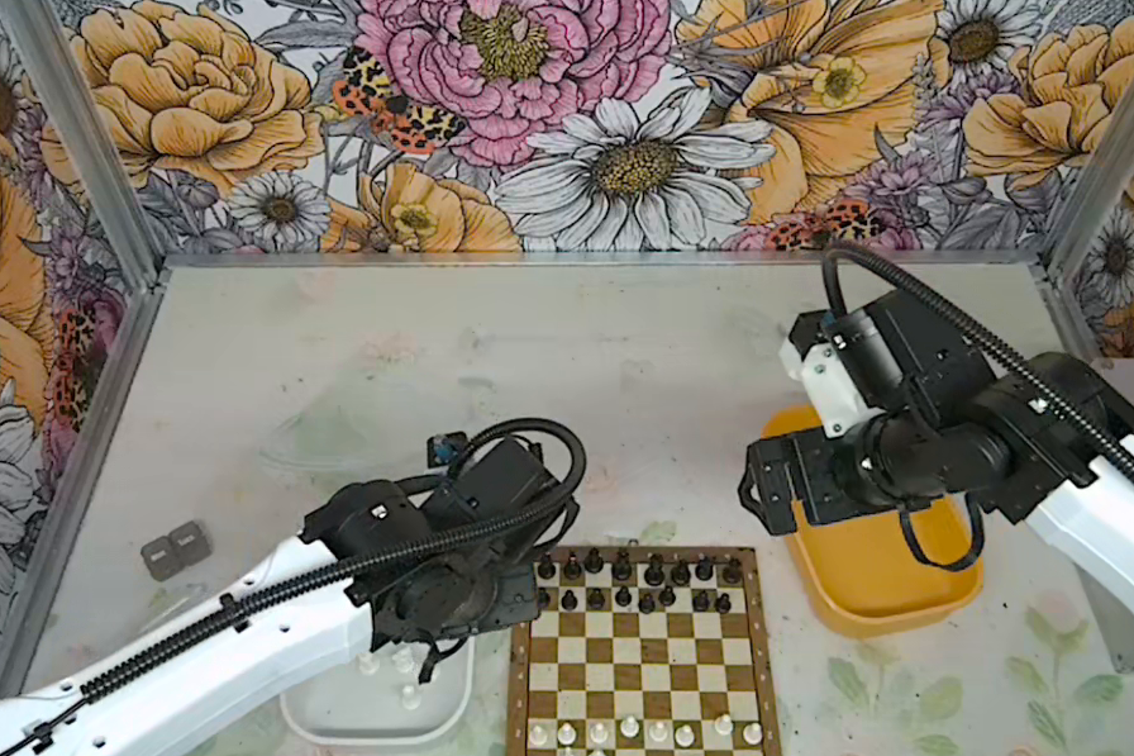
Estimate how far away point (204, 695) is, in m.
0.46
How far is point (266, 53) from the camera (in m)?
1.06
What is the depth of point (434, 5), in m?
1.02
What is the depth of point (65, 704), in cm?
43.9
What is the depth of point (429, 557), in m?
0.52
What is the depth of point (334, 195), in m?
1.22
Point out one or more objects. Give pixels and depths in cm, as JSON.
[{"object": "wooden chess board", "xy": [642, 675], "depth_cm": 87.8}, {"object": "small grey bracket", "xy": [187, 543], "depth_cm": 96.2}]
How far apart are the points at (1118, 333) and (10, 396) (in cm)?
126.7
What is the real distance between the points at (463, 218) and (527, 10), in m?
0.30
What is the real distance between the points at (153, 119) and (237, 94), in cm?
11.2
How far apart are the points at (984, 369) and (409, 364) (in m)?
0.72
